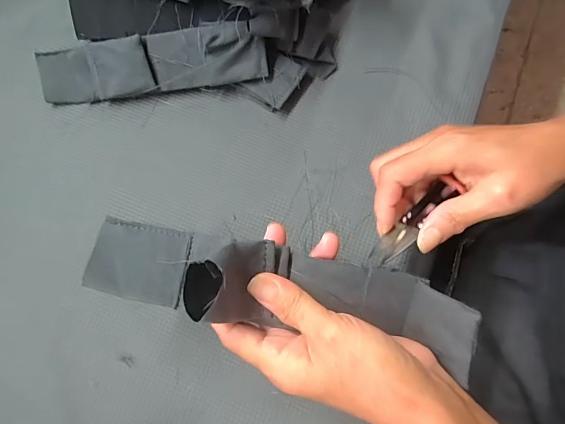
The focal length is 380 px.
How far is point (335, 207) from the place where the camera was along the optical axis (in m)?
0.318

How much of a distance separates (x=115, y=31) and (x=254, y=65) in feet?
0.433

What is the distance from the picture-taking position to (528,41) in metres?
1.302

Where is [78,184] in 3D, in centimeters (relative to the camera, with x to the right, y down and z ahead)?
(-18.4, -2.5, 34.3)

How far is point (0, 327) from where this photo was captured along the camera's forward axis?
0.307m

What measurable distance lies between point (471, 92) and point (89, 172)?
0.353 meters

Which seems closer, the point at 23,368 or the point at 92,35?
the point at 23,368

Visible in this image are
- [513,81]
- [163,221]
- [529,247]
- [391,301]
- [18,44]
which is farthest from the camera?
[513,81]

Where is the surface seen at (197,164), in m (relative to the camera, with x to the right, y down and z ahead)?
(-0.075, -0.042, 0.337)

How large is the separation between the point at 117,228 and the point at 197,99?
16.7cm

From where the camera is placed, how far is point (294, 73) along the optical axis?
334mm

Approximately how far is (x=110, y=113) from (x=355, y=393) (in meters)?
0.308

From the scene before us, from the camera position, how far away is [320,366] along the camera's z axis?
0.185 m

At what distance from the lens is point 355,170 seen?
33.2cm

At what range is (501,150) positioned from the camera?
0.697 feet

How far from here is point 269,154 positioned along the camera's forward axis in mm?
331

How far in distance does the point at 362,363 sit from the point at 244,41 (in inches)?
10.12

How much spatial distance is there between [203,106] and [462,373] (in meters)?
0.286

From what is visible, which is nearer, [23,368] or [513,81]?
[23,368]

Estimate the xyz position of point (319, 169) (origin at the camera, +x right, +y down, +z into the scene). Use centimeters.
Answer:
(3.2, -3.6, 32.7)

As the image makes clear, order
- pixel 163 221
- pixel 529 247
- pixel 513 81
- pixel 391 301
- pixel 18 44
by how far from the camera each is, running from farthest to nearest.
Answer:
pixel 513 81 → pixel 18 44 → pixel 163 221 → pixel 529 247 → pixel 391 301

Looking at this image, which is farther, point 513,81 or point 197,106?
point 513,81

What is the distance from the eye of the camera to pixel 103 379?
287mm
